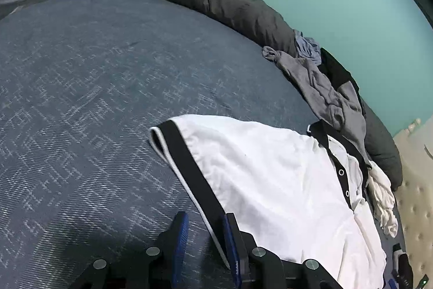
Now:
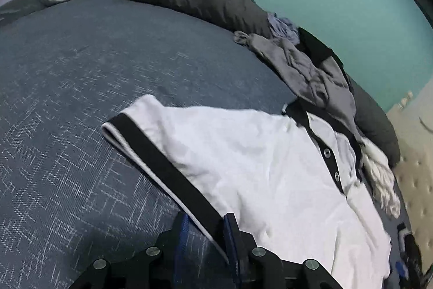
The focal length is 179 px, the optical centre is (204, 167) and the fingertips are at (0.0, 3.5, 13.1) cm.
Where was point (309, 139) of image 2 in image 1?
[328, 158]
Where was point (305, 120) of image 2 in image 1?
[325, 141]
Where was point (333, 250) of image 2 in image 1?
[341, 259]
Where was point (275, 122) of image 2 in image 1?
[303, 140]
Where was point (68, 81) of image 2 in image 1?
[131, 74]
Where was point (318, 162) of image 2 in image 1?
[333, 179]
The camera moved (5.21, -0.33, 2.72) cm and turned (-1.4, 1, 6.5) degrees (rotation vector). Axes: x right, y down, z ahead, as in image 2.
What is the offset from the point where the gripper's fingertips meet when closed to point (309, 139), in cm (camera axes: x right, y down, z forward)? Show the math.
In image 1: (328, 158)
Lens distortion: too large to triangulate
Depth ≈ 26.4 cm
Right of the camera ≈ 17.9 cm
Down from the camera ≈ -4.9 cm
Offset = (right, down, depth) - fingertips = (17.9, -4.9, 26.4) - (0.0, 3.5, 13.1) = (17.9, -8.4, 13.3) cm
Would closing now pinch that exact spot? no
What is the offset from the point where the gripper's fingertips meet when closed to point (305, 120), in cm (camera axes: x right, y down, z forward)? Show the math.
In image 1: (325, 141)
Lens distortion: too large to triangulate
Depth ≈ 28.1 cm
Right of the camera ≈ 18.3 cm
Down from the camera ≈ -8.6 cm
Offset = (right, down, depth) - fingertips = (18.3, -8.6, 28.1) - (0.0, 3.5, 13.1) = (18.3, -12.1, 15.0) cm
Would closing now pinch that exact spot? no
